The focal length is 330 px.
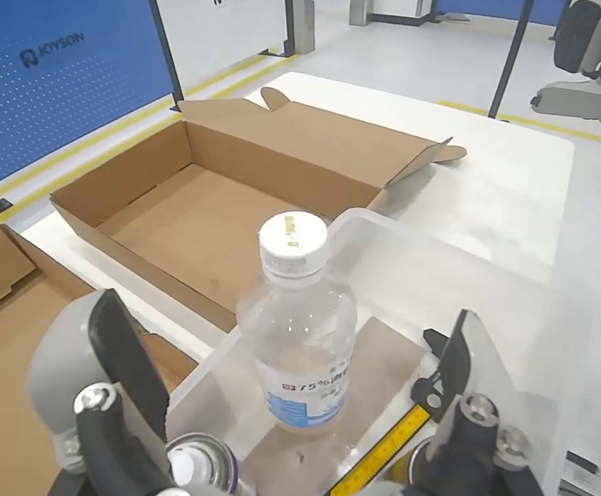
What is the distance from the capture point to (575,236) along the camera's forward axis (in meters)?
1.50

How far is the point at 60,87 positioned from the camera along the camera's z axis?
1961mm

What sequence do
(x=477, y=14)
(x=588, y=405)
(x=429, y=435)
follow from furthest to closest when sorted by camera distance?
1. (x=477, y=14)
2. (x=588, y=405)
3. (x=429, y=435)

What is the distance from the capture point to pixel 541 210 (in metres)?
0.45

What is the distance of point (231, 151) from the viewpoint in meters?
0.47

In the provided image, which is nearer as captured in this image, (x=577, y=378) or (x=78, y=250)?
(x=577, y=378)

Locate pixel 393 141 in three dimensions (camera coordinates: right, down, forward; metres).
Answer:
(0.141, -0.161, 0.527)

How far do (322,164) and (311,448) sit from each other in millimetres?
301

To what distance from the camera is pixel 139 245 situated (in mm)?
403

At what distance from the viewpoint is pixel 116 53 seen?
2162 mm

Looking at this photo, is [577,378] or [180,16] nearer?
[577,378]

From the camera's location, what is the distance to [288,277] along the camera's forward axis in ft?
0.50

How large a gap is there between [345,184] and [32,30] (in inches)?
89.59

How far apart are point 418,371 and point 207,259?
25.7cm

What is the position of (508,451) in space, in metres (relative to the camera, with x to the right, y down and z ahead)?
(0.051, 0.049, 0.074)

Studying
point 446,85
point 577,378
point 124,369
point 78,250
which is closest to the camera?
point 124,369

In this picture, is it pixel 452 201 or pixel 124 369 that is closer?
pixel 124 369

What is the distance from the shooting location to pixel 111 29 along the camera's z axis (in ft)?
6.83

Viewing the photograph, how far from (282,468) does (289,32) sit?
3.83 metres

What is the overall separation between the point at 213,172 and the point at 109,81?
2.23 m

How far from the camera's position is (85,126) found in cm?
215.6

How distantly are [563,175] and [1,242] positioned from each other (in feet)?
2.46

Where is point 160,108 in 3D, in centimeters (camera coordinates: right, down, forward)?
(-107.2, -107.1, 261.6)
